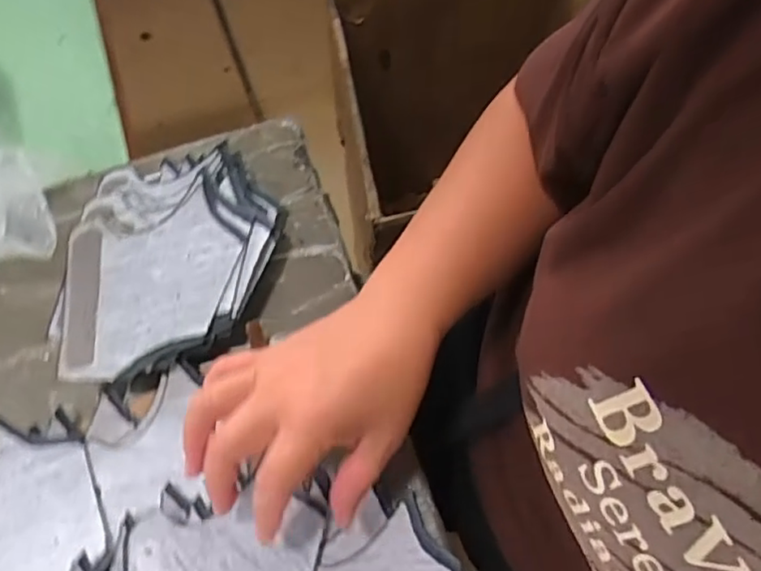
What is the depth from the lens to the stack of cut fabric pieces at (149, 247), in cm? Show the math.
Edges: (129, 167), (131, 378)
True size across the view ≈ 14.1 cm
Size in pixels = √((131 - 129)² + (378 - 167)²) = 211 px
Focal length ≈ 640 px
Depth = focal length · true size / size in pixels = 640 · 14.1 / 211 = 42.8 cm
